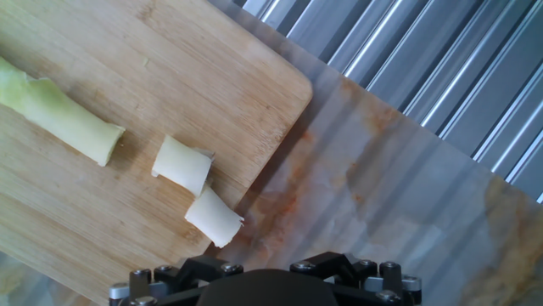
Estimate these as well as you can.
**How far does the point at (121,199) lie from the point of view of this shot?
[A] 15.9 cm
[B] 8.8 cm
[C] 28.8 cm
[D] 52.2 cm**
C

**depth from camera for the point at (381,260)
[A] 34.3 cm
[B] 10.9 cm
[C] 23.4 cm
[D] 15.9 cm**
A

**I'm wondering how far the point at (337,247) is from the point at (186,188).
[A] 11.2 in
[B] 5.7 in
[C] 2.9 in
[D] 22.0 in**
B

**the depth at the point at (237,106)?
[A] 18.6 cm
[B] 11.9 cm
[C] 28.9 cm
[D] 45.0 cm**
C

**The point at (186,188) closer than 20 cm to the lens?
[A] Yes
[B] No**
B

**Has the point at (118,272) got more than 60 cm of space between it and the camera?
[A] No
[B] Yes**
A

